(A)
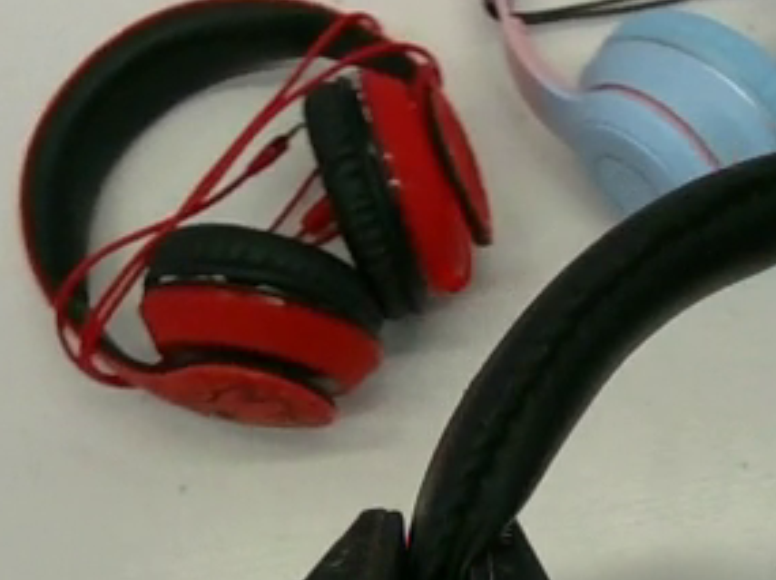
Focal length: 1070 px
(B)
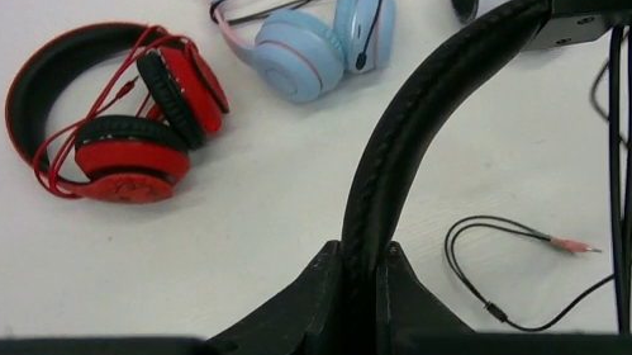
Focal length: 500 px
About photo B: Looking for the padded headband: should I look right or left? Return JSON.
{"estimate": "left"}
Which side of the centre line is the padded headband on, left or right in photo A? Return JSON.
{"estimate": "left"}
